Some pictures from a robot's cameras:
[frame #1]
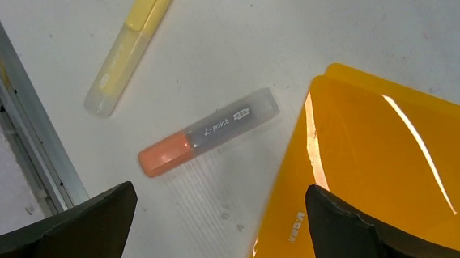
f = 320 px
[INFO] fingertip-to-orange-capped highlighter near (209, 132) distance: 11 centimeters.
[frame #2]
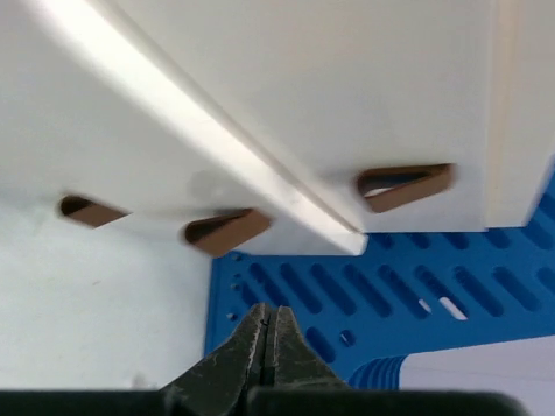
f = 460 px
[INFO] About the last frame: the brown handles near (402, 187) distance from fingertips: 7 centimeters.
